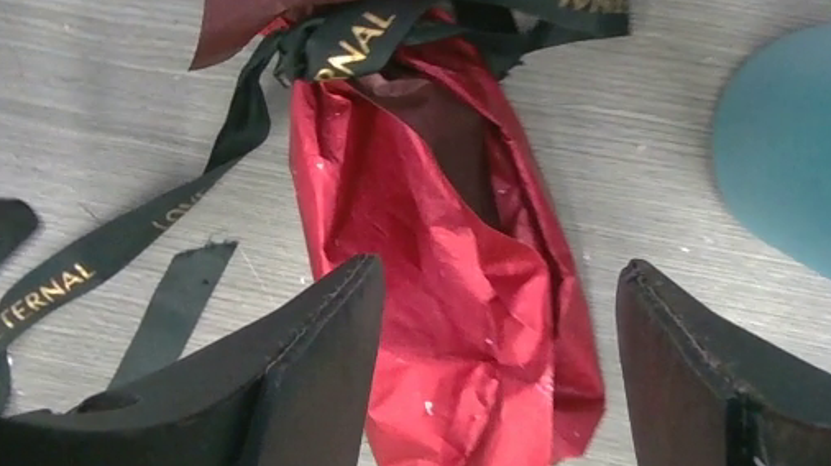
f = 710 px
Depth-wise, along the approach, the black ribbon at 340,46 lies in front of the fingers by 0.10 m.
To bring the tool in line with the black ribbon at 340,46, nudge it left.
